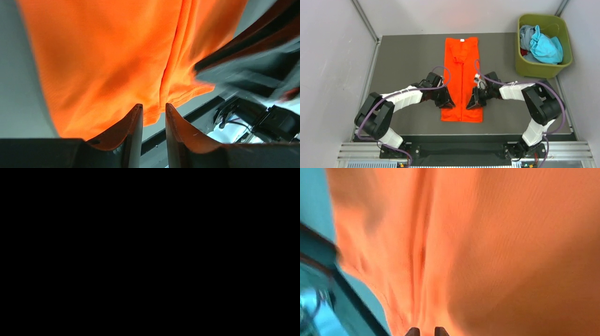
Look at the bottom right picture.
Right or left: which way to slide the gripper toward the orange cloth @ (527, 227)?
right

